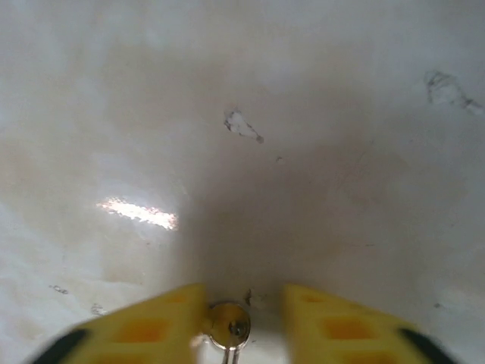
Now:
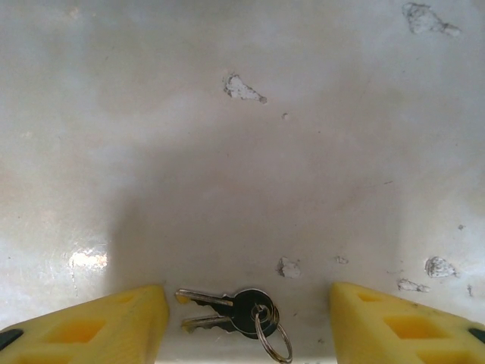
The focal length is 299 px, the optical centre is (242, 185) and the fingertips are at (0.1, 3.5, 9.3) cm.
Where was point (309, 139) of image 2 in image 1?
[299, 187]
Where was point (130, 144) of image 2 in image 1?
[129, 155]
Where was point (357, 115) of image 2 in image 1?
[352, 174]
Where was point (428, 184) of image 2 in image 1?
[412, 255]
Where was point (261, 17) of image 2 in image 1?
[273, 59]
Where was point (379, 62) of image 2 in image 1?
[387, 125]
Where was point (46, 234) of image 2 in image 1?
[48, 217]
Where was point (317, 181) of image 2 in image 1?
[299, 228]
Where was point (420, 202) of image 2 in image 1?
[399, 270]
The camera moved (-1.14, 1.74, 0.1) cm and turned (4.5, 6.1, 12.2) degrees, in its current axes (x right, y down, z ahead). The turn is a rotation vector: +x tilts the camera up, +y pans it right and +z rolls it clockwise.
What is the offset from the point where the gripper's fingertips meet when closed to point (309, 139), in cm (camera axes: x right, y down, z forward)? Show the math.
In image 1: (299, 187)
Lens distortion: small
Without the rotation = (299, 187) rotated by (-4.5, -6.1, -12.2) degrees = (268, 202)
Parallax in y = 202 - 139 = 63 px
Pixels from centre = 202 - 185 = 17 px
Depth = (focal length * move down - pixels from centre * move ahead) / parallax = (299 * 1.74 - 17 * 0.1) / 63 = (520.26 - 1.7) / 63 = 518.56 / 63 = 8.2 cm
Right of the camera = (x - centre x) * depth / focal length = (309 - 242) * 8.2 / 299 = 1.8 cm
Down from the camera = (y - centre y) * depth / focal length = (139 - 185) * 8.2 / 299 = -1.3 cm
From the fingertips = (right, down, depth) - fingertips = (1.8, -1.3, 8.2) - (0.1, 3.5, 9.3) = (1.7, -4.8, -1.1) cm
Between the fingers? no
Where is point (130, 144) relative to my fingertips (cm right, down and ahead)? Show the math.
In image 1: (129, 155)
Lens distortion: small
Without the rotation = (129, 155) rotated by (-4.5, -6.1, -12.2) degrees = (90, 207)
Parallax in y = 207 - 144 = 63 px
Pixels from centre = 207 - 185 = 22 px
Depth = (focal length * move down - pixels from centre * move ahead) / parallax = (299 * 1.74 - 22 * 0.1) / 63 = (520.26 - 2.2) / 63 = 518.06 / 63 = 8.2 cm
Right of the camera = (x - centre x) * depth / focal length = (130 - 242) * 8.2 / 299 = -3.1 cm
Down from the camera = (y - centre y) * depth / focal length = (144 - 185) * 8.2 / 299 = -1.1 cm
From the fingertips = (right, down, depth) - fingertips = (-3.1, -1.1, 8.2) - (0.1, 3.5, 9.3) = (-3.2, -4.6, -1.1) cm
Between the fingers? no
